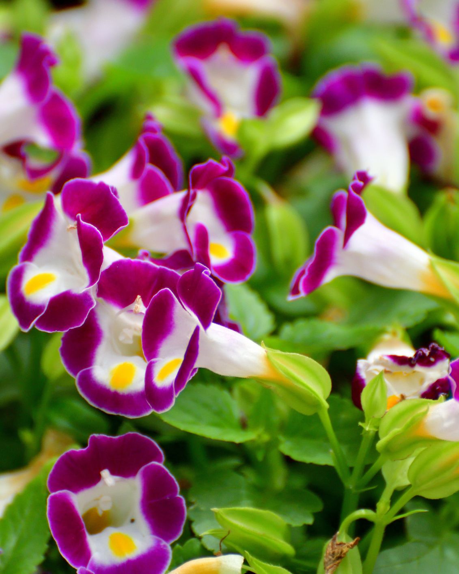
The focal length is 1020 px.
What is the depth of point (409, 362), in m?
0.193
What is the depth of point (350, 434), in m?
0.195
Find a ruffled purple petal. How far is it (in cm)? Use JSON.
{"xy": [102, 458], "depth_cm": 19.1}
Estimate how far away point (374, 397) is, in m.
0.185
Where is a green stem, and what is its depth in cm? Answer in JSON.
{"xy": [357, 475], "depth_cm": 18.7}
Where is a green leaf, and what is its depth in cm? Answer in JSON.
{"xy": [208, 414], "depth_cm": 19.9}
